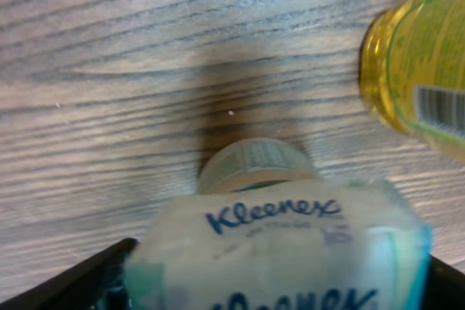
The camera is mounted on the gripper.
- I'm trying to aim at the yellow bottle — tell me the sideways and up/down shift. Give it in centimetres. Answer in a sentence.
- The lateral and vertical move bringing the gripper in line with the yellow bottle is 5.7 centimeters to the right and 6.4 centimeters up.
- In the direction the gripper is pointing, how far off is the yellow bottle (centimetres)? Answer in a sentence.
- Only counting the approach direction, the yellow bottle is forward of the fingertip plane by 2.0 centimeters.
